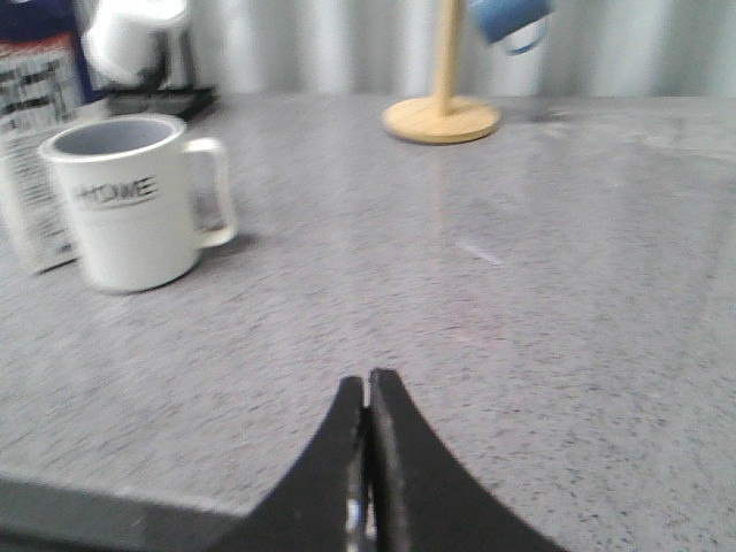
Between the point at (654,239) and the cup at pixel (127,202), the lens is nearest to the cup at pixel (127,202).
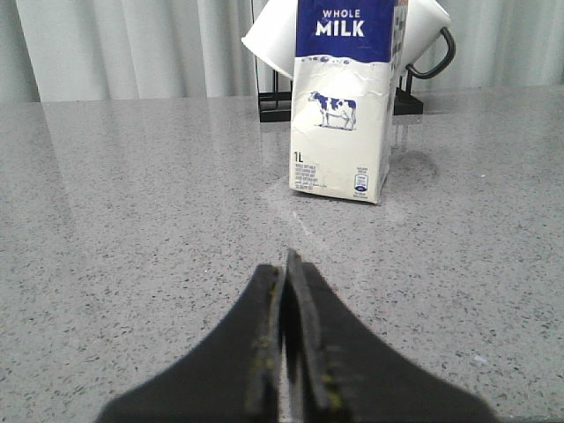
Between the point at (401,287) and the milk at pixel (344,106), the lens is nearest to the point at (401,287).
